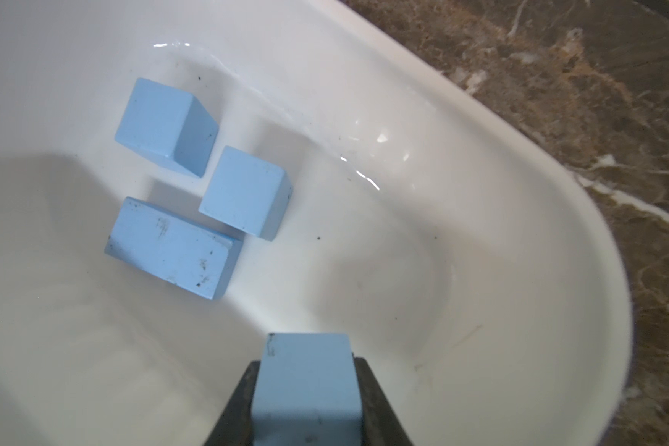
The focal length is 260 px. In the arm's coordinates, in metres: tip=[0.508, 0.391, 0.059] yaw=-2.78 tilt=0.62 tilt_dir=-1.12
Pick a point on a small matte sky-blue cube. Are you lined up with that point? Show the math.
Small matte sky-blue cube: pixel (305, 388)
Spot straight below the gripper: (308, 373)
Error right in the picture ≈ 0.001 m
Error up in the picture ≈ 0.005 m, ignoring height (the point only appears below the landing spot because of the viewpoint)
Picture right, in the arm's axes = (cos(yaw), sin(yaw)) = (cos(-2.78), sin(-2.78)) = (-0.935, -0.354)
Picture up, in the arm's axes = (-sin(yaw), cos(yaw)) = (0.354, -0.935)
Move = error right × picture right + error up × picture up = 0.001 × (-0.935, -0.354) + 0.005 × (0.354, -0.935) = (0.001, -0.005) m
Goal = tip + move = (0.508, 0.391) + (0.001, -0.005) = (0.509, 0.386) m
Length of the move = √(0.001² + (-0.005)²) = 0.005 m
Lined up (within 0.02 m)? 0.005 < 0.02, so yes
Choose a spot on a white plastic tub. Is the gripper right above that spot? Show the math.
White plastic tub: pixel (497, 190)
Spot straight below the gripper: (308, 373)
Error right in the picture ≈ 0.062 m
Error up in the picture ≈ 0.059 m
Picture right, in the arm's axes = (cos(yaw), sin(yaw)) = (cos(-2.78), sin(-2.78)) = (-0.935, -0.354)
Picture up, in the arm's axes = (-sin(yaw), cos(yaw)) = (0.354, -0.935)
Move = error right × picture right + error up × picture up = 0.062 × (-0.935, -0.354) + 0.059 × (0.354, -0.935) = (-0.037, -0.077) m
Goal = tip + move = (0.508, 0.391) + (-0.037, -0.077) = (0.471, 0.314) m
Length of the move = √((-0.037)² + (-0.077)²) = 0.085 m
Lined up (within 0.02 m)? 0.085 ≥ 0.02, so no
